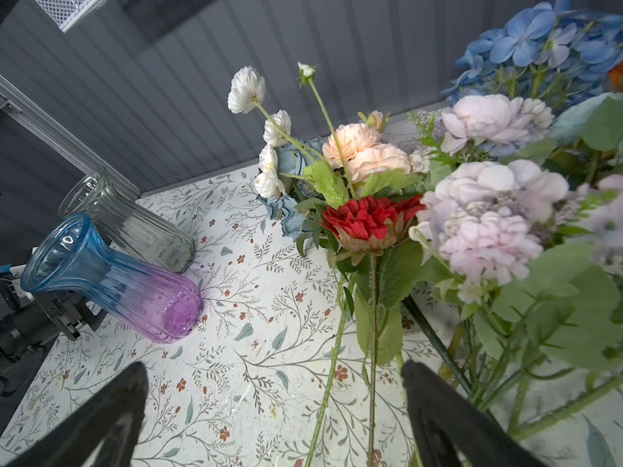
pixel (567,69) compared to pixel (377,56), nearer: pixel (567,69)
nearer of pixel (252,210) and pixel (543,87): pixel (543,87)
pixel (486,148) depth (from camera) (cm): 25.7
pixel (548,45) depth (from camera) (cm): 29.8
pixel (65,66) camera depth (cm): 48.5
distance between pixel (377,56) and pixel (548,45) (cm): 21.6
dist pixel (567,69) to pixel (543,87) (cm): 2.0
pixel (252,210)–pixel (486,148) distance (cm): 37.9
